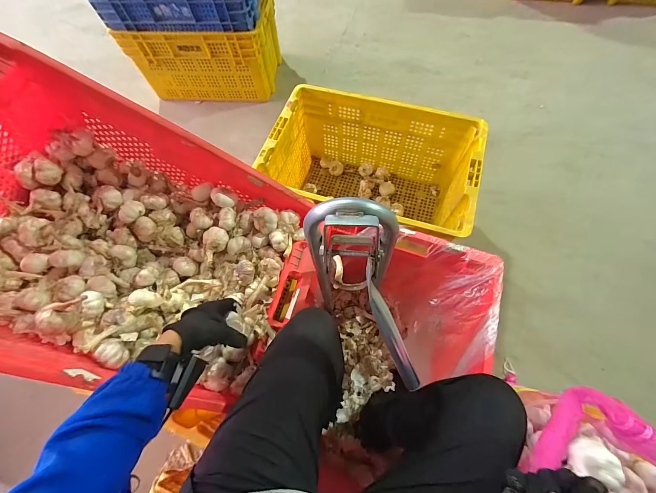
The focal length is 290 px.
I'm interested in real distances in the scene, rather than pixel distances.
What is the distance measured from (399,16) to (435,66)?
11.31 inches

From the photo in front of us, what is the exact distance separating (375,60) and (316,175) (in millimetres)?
539

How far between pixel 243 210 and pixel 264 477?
458 millimetres

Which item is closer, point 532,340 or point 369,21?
point 532,340

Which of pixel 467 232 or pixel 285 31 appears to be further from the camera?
pixel 285 31

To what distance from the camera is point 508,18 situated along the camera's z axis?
1102mm

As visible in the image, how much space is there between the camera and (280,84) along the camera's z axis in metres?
1.209

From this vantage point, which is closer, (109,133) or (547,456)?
(547,456)

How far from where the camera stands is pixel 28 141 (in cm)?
50.7

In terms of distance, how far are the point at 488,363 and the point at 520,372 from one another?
1.169 ft

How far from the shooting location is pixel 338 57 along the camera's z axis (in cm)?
117.4

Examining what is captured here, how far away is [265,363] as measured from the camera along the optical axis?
1.472ft

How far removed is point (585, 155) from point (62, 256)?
54.33 inches

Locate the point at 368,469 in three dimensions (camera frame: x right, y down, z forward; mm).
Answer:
(84, 466, 609)

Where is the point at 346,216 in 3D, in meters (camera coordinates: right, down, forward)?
(0.022, -0.036, 0.353)

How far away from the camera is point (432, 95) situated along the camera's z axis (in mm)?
1124

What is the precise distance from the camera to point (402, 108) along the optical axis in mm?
808

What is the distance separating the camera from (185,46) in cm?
94.8

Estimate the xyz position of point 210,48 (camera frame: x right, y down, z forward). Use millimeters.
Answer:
(-382, -644, 949)

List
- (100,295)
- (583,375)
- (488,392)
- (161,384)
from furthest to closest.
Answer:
(583,375)
(100,295)
(488,392)
(161,384)

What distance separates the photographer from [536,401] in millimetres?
513

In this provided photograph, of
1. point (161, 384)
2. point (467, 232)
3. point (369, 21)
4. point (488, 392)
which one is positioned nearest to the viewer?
point (161, 384)

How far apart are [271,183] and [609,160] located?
1.022 metres
